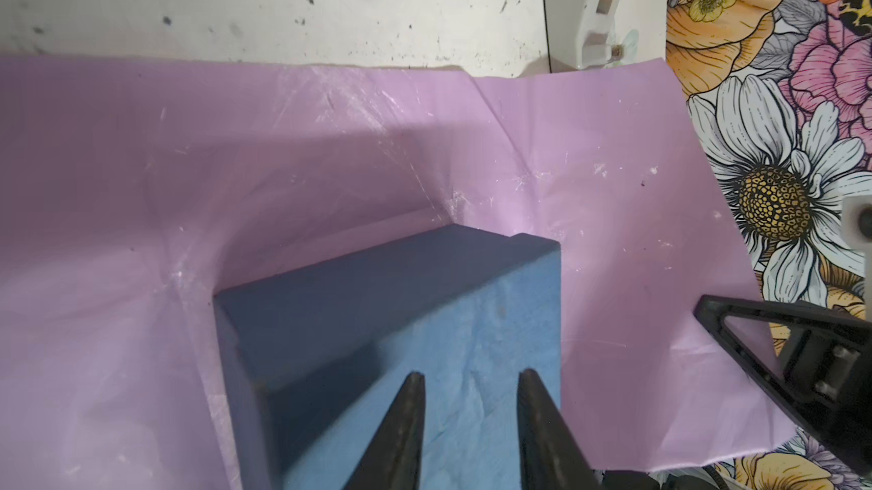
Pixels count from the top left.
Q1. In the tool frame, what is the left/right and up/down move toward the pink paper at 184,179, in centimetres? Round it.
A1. Left by 10 centimetres, up by 4 centimetres.

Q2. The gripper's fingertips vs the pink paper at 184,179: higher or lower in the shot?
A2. Lower.

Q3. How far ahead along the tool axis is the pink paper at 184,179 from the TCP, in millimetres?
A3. 52 millimetres.

